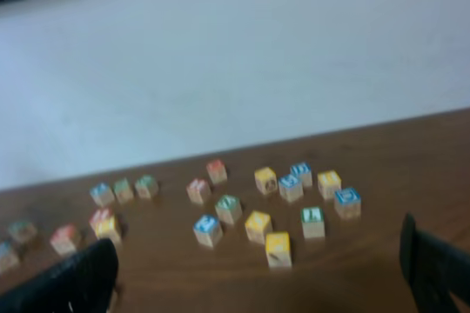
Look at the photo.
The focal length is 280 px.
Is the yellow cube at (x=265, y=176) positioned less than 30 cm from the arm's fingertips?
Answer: no
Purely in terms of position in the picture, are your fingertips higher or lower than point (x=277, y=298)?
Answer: higher
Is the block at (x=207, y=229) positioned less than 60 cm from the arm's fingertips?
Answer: yes
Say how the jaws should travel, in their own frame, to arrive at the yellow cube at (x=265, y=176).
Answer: right 2.1 cm / down 17.1 cm / forward 36.7 cm
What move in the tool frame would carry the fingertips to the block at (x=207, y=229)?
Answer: left 6.7 cm / down 20.0 cm / forward 25.8 cm
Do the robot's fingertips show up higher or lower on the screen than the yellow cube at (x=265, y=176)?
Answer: lower
